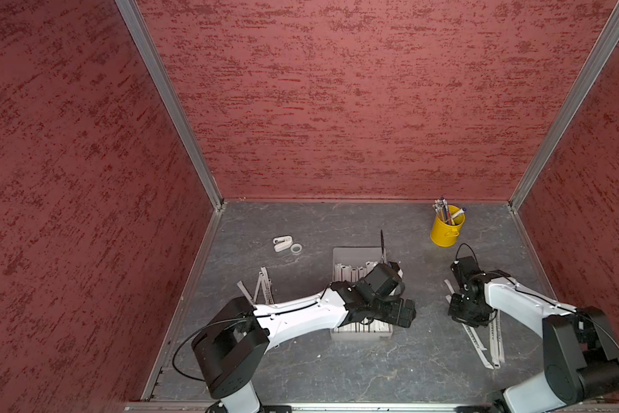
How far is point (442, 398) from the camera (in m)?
0.79
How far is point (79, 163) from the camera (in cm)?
64.0
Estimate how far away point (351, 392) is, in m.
0.80
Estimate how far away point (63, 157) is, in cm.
60.0
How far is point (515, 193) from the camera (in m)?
1.23
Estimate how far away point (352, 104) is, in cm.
94.9
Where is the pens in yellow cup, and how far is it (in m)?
(440, 204), 0.978 m
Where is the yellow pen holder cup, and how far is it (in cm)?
(444, 234), 105.1 cm
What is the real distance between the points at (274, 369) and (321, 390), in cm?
14.0
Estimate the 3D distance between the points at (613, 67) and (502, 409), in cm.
89.6
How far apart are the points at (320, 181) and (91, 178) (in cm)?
68.8
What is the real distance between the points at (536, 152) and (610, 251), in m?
0.43
